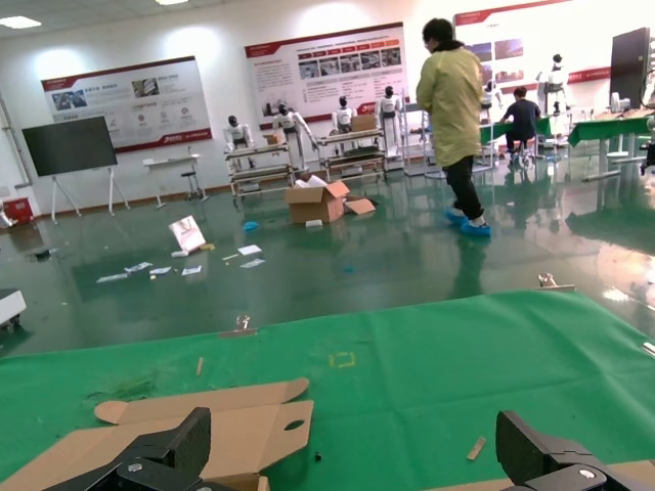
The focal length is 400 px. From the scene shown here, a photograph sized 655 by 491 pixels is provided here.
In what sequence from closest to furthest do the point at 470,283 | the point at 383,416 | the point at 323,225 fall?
the point at 383,416 < the point at 470,283 < the point at 323,225

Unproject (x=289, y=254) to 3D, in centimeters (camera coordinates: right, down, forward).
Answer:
(-36.4, 5.6, 361.0)

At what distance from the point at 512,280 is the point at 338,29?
14.807 feet

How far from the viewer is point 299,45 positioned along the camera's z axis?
218.30 inches

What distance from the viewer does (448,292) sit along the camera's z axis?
8.327 feet

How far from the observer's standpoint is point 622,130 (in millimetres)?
3704

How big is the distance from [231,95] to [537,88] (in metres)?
4.224

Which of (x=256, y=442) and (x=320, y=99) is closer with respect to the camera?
(x=256, y=442)

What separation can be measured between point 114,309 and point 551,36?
6.222 metres

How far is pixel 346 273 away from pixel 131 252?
8.238ft

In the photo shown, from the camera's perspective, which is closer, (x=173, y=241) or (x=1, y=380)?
(x=1, y=380)

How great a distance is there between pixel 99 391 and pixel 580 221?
376.5 centimetres

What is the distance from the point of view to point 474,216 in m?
3.348

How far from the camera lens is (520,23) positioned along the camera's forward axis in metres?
5.439

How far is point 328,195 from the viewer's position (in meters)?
4.303

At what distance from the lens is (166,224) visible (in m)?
5.124

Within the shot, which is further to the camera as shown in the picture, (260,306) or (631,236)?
(631,236)

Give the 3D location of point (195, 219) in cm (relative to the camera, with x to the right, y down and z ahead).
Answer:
(-175.1, -37.5, 524.9)

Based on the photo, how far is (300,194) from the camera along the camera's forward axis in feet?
14.280

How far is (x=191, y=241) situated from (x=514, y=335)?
3785 mm

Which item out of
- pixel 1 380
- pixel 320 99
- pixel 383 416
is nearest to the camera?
pixel 383 416

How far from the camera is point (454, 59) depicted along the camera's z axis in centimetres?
268.5

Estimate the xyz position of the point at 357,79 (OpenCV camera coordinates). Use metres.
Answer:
(0.397, -2.402, 5.687)
